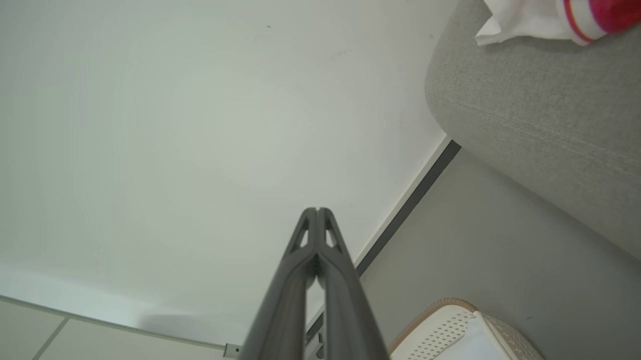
Of point [156, 160] and point [48, 282], the one nearer the lens is point [156, 160].
Measured from the camera, point [93, 21] sits behind point [492, 138] by 22.0 centimeters.
The camera depth at point [432, 197] is 75.0 centimeters.
In this image, the depth of point [587, 154] is roughly 16.0 centimeters.
The range from the camera to point [84, 264] is 81.7 centimeters.
The segment joining point [492, 138] and point [93, 21] has a length of 76.2 centimeters.
